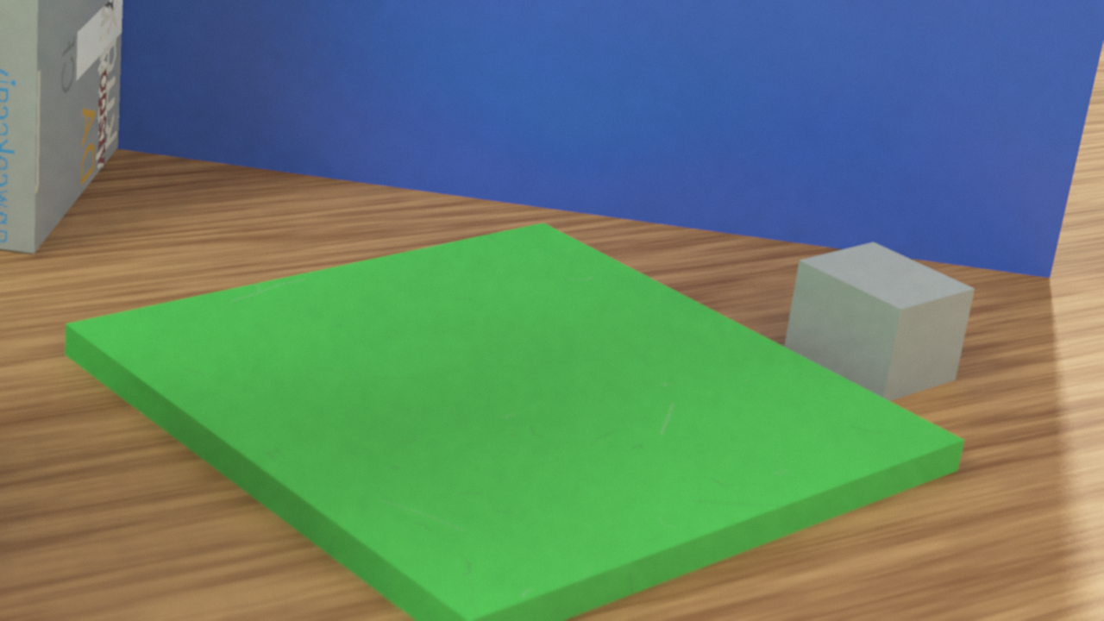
Question: please estimate depth for the block seen at (879,319)
Answer: 35.5 cm

Question: Let me know the depth of the tile seen at (508,422).
Answer: 32.2 cm

Question: How far off is the point at (778,135) from whoever took this picture?
Answer: 41.6 cm

